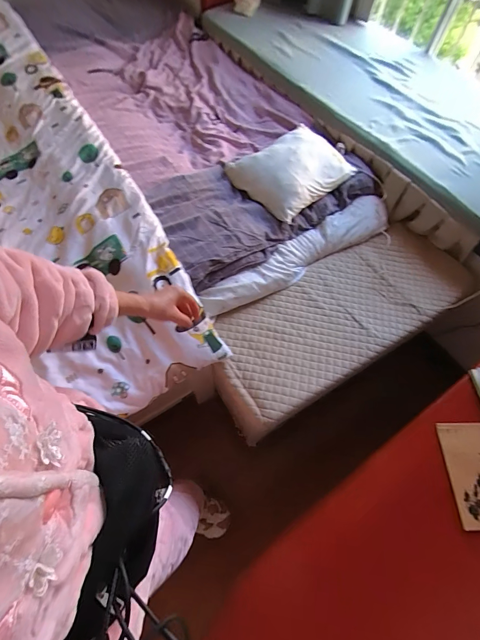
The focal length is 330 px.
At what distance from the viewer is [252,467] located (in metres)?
1.21

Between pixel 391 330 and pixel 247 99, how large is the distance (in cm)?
112.0

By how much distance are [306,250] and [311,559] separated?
2.817 feet

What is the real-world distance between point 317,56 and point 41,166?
1229 millimetres

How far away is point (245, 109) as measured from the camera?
4.425ft

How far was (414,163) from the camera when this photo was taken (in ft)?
3.77

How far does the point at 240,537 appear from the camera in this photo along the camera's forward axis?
1079mm

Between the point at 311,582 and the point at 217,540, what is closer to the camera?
the point at 311,582

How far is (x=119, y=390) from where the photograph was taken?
835 millimetres

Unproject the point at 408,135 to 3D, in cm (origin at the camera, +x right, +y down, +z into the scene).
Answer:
(61.4, -67.1, 118.7)

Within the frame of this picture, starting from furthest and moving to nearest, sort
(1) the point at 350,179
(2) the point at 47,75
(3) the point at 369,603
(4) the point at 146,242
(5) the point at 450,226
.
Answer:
(2) the point at 47,75
(1) the point at 350,179
(5) the point at 450,226
(4) the point at 146,242
(3) the point at 369,603

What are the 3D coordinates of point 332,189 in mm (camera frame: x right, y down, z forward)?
(324, -458, 1142)

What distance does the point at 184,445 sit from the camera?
4.036ft

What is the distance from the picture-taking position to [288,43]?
1.45m

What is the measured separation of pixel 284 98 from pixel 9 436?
1622mm

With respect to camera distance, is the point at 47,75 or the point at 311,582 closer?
the point at 311,582

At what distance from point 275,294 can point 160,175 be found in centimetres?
58.1

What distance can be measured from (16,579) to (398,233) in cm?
130.2

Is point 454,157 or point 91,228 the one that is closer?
point 91,228

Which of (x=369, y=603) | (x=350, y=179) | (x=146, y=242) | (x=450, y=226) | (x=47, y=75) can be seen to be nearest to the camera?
(x=369, y=603)

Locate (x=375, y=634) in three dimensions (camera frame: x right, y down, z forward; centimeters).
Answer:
(20.7, 48.1, 49.9)

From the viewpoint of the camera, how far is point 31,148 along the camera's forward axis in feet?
3.72

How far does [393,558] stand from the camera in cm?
54.6
